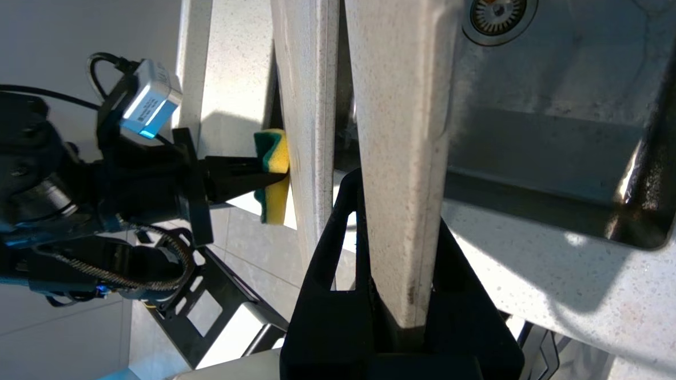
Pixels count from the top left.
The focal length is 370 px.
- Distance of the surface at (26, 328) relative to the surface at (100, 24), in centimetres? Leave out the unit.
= 241.5
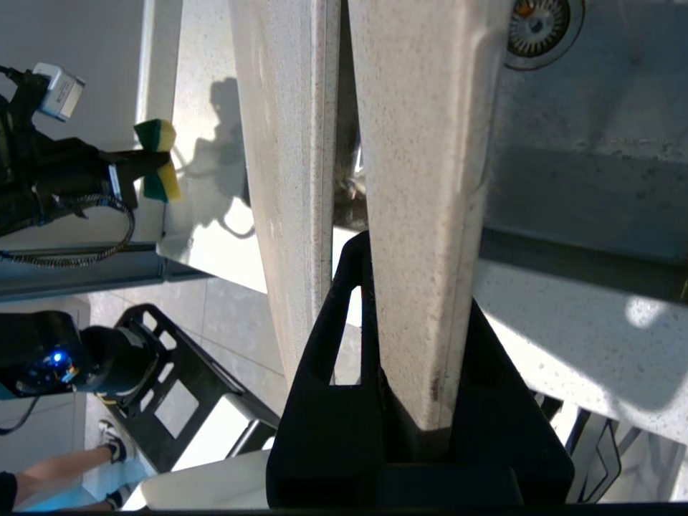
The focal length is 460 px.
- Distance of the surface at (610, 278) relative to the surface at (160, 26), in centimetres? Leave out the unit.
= 62.1
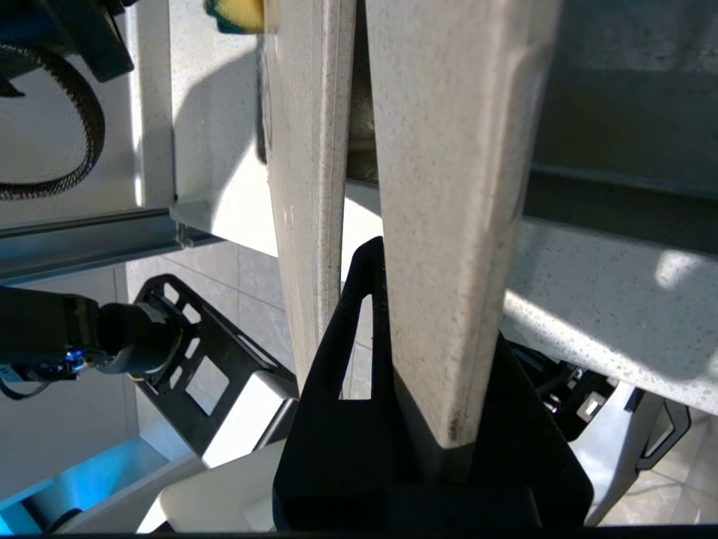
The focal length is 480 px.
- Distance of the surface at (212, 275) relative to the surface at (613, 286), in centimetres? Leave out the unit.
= 192.4
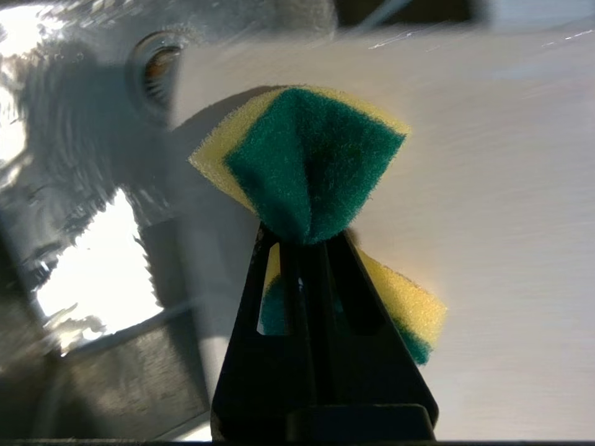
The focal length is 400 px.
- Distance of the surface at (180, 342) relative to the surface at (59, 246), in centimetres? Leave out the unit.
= 18.4
